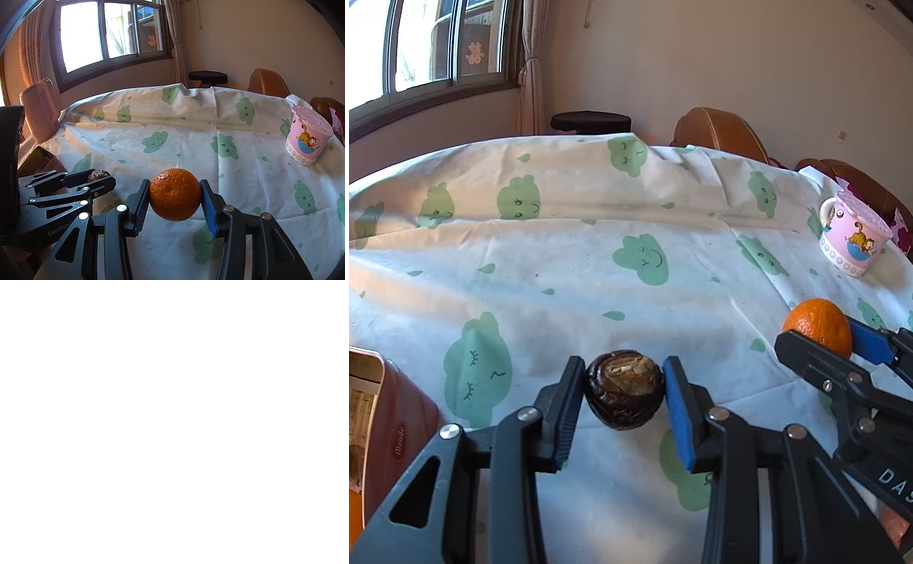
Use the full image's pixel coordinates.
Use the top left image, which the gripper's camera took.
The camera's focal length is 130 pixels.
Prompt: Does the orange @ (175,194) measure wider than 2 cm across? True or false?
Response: True.

